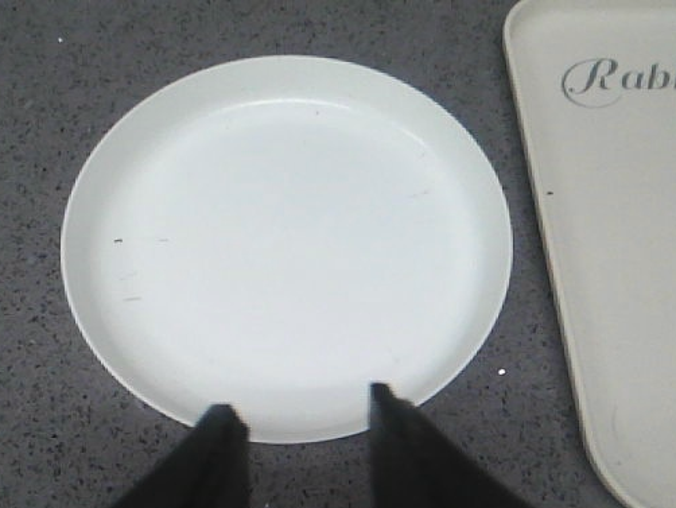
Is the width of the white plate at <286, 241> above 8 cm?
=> Yep
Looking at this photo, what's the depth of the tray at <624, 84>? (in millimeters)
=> Depth: 328 mm.
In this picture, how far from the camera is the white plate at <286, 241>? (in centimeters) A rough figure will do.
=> Approximately 29 cm.
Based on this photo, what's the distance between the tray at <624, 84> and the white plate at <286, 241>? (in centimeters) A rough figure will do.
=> Somewhere around 19 cm.
